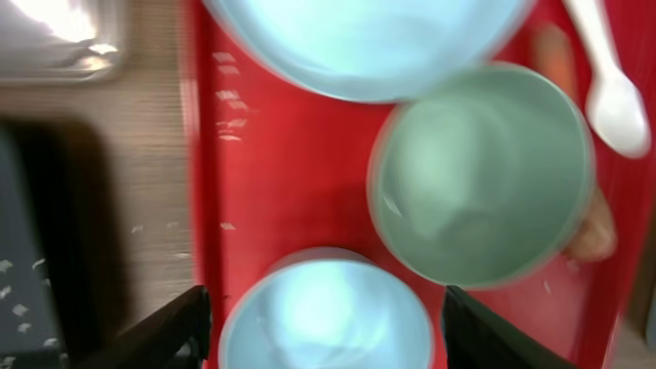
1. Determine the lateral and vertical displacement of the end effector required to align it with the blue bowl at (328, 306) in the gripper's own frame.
1 millimeter to the right and 103 millimeters down.
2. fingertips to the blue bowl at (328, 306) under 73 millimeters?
Nope.
